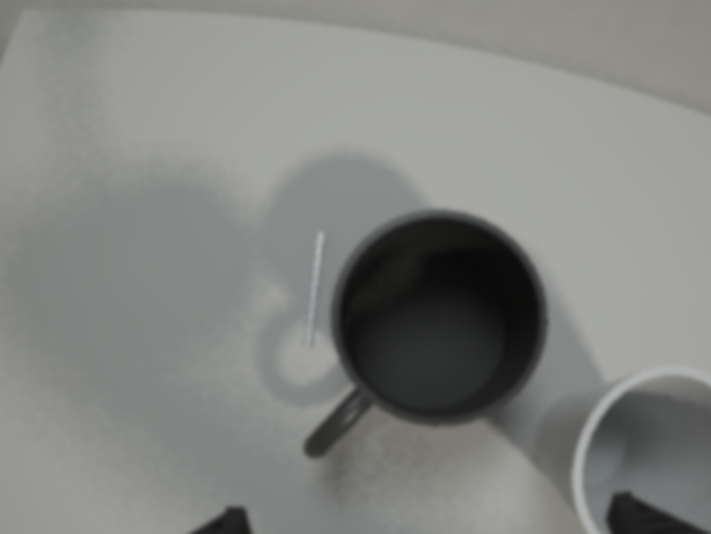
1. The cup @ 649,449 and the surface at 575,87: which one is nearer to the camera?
The cup @ 649,449.
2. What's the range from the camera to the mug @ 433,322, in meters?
0.287 meters.
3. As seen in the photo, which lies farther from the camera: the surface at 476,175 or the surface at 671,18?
The surface at 671,18.
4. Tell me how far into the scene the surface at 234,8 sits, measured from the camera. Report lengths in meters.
1.265 meters.
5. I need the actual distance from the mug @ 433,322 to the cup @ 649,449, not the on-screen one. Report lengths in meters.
0.121 meters.
